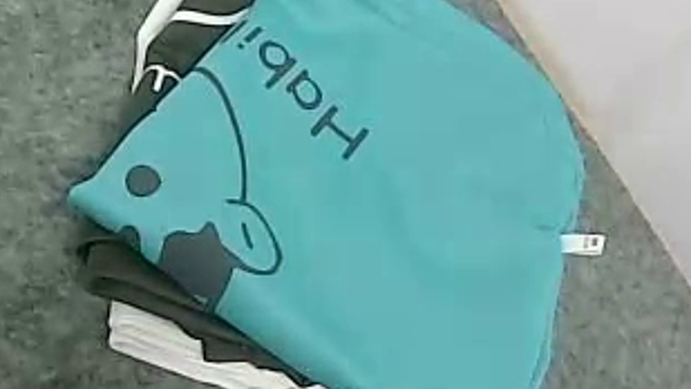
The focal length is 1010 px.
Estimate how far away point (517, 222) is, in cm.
34.0
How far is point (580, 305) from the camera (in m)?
0.441
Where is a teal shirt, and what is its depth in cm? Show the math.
Pixel: (381, 177)
Edges: (204, 61), (551, 318)
Apparent size = √((551 − 204)² + (318 − 61)²) = 432 px
Physical size ≈ 13.9 cm
Distance = focal length × physical size ÷ apparent size = 1010 × 13.9 ÷ 432 = 32.5 cm
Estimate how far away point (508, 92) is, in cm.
36.4
